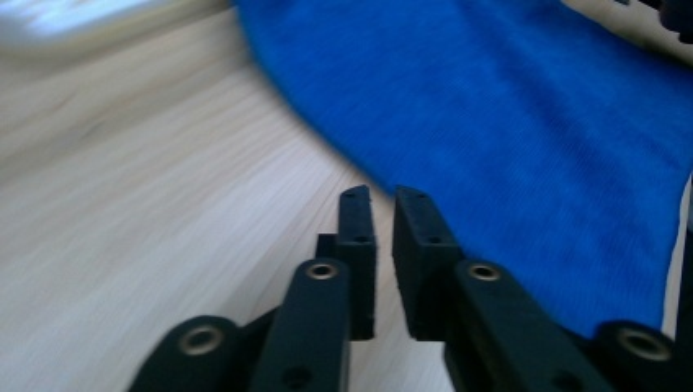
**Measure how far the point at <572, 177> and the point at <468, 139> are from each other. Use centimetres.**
Approx. 6.0cm

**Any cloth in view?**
Yes

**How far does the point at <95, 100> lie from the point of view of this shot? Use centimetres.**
Approx. 15.9cm

